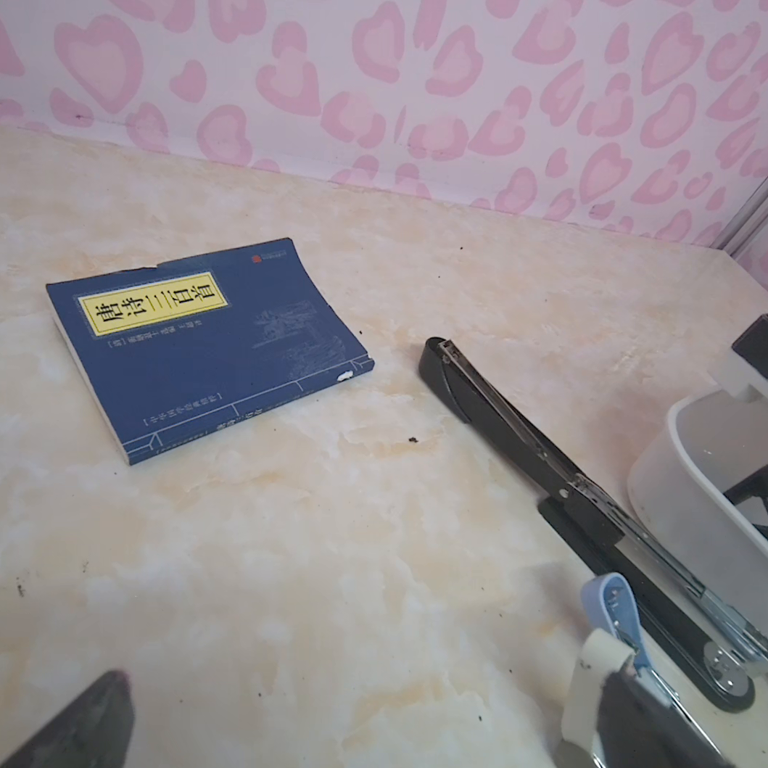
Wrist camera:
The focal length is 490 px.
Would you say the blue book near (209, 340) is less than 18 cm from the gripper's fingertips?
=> No.
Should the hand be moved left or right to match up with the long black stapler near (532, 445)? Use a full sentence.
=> In the photo, the long black stapler near (532, 445) is found to the right of the gripper.
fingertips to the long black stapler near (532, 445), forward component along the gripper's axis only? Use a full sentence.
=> Looking down the gripper's axis, the fingertips are behind the long black stapler near (532, 445) by 23.1 cm.
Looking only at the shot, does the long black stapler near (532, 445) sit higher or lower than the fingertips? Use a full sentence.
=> In the shot, the long black stapler near (532, 445) appears higher than the fingertips.
